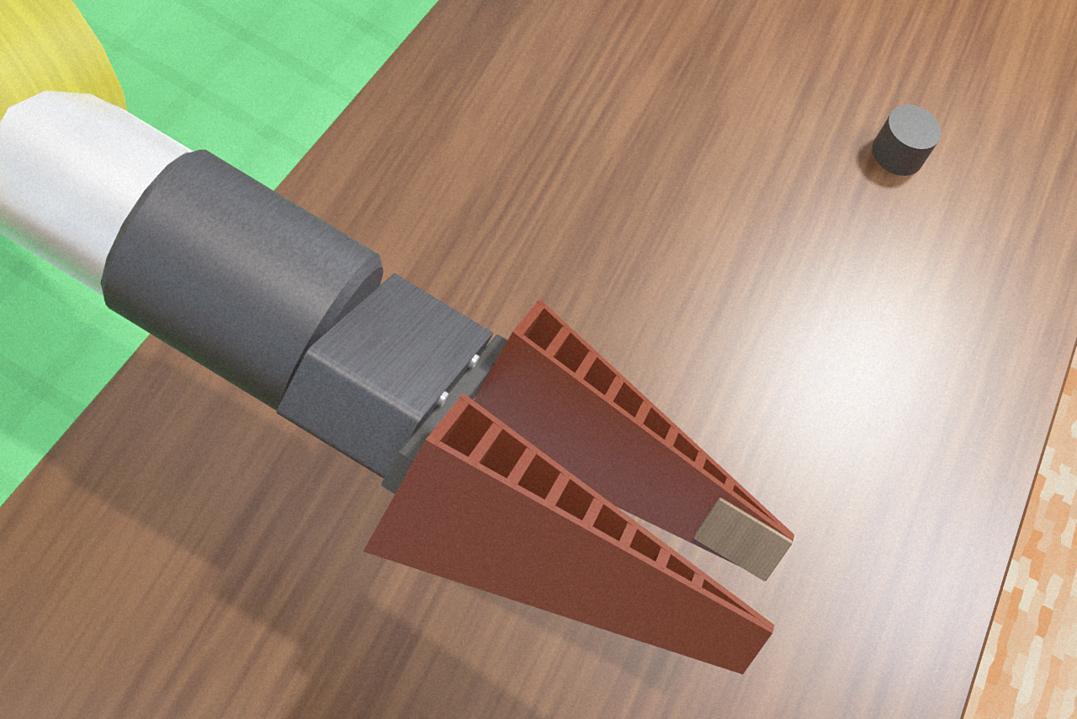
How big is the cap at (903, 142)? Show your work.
True size: about 3.5 cm
Endpoints: (886, 169), (925, 110)
Apparent size = sqrt((925 - 886)^2 + (169 - 110)^2) = 71 px
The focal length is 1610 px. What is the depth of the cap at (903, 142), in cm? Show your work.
Depth = focal length * true size / apparent size = 1610 * 3.5 / 71 = 79.4 cm
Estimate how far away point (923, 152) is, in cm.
80.9
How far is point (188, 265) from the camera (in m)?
0.480
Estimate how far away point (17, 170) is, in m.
0.486
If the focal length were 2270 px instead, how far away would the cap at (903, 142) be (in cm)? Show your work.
Depth = focal length * true size / apparent size = 2270 * 3.5 / 71 = 111.9 cm
